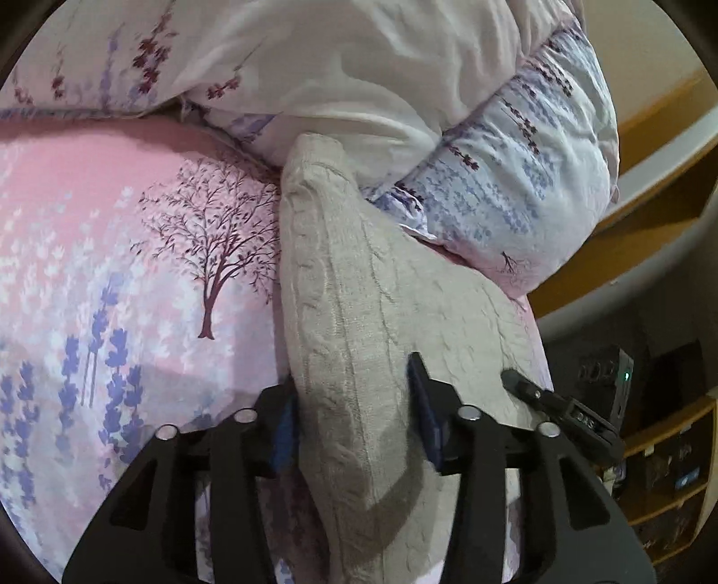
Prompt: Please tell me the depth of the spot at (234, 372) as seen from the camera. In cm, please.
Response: 10.7 cm, roughly.

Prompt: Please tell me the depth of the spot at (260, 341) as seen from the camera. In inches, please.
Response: I'd say 4.8 in.

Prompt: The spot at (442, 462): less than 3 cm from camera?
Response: nope

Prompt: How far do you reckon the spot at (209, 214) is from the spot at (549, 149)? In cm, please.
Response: Estimated: 34.1 cm.

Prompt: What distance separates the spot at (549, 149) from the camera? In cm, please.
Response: That's 23.2 cm.

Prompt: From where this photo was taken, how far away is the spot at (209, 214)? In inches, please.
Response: It's roughly 5.1 in from the lens.

